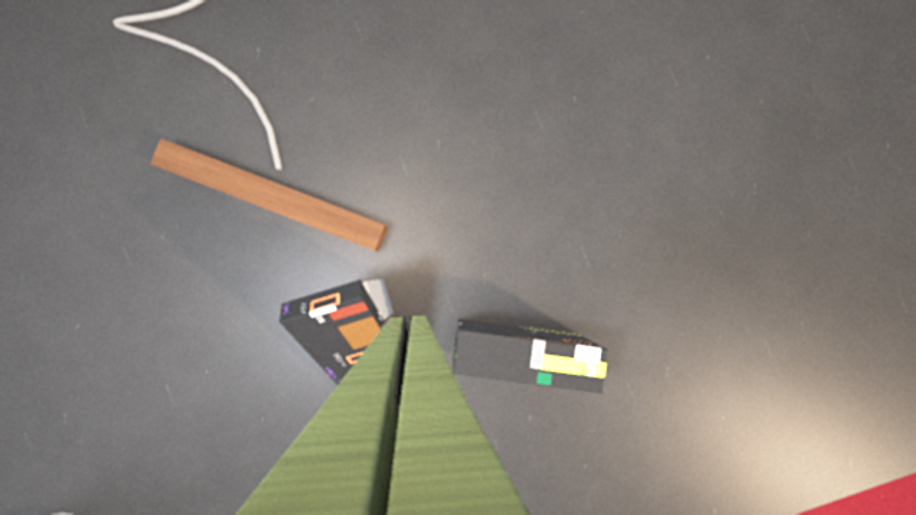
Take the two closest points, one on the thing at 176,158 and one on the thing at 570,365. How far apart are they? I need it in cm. 11.5
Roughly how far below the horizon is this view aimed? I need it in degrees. 88
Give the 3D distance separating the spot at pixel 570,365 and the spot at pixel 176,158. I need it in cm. 45.4
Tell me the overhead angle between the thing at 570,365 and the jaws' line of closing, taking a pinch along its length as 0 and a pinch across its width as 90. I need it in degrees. 11
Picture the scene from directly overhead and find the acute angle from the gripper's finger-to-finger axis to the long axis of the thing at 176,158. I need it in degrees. 24
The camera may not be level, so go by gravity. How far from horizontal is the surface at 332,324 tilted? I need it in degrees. 46
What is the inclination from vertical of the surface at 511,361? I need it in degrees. 90
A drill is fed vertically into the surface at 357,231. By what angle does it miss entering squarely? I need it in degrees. 0
